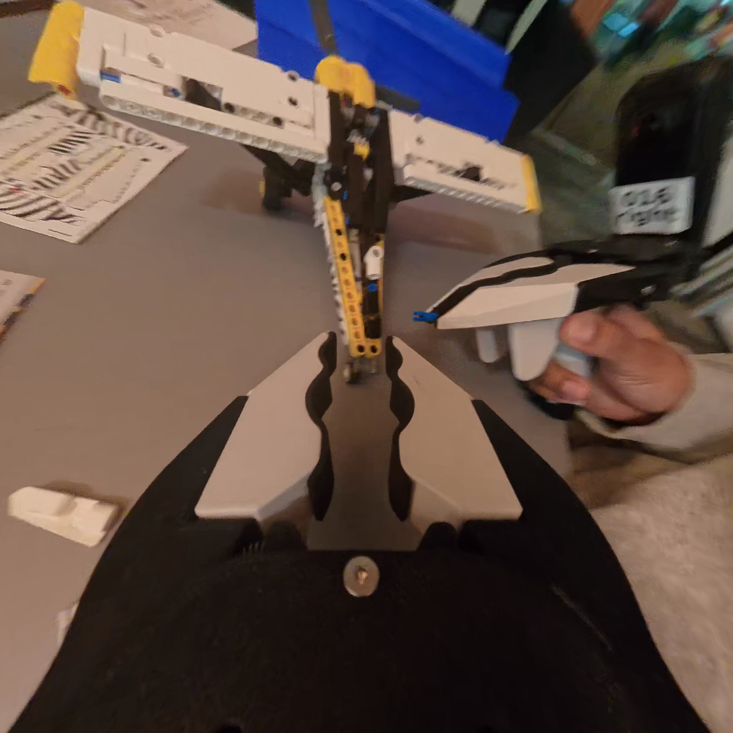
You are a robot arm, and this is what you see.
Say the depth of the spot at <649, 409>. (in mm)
207 millimeters
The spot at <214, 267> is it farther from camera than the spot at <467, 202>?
no
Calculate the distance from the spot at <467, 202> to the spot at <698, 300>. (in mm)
3165 millimeters
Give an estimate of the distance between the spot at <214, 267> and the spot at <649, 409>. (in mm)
312 millimeters
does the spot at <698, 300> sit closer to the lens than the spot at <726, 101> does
no
